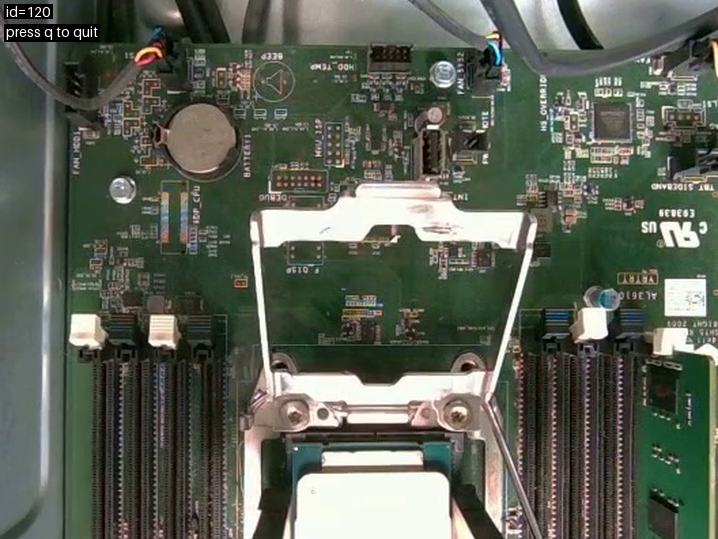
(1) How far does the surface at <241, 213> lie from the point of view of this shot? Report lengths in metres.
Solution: 0.159
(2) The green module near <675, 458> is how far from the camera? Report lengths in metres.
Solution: 0.141
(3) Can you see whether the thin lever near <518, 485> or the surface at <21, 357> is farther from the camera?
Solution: thin lever near <518, 485>
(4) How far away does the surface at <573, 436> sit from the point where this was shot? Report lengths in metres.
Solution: 0.158
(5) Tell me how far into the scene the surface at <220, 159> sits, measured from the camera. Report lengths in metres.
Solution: 0.153
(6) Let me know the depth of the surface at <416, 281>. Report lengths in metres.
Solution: 0.161
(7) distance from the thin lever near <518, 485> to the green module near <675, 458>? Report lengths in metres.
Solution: 0.041
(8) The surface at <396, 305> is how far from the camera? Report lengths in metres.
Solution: 0.160
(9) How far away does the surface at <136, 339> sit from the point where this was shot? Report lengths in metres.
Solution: 0.142
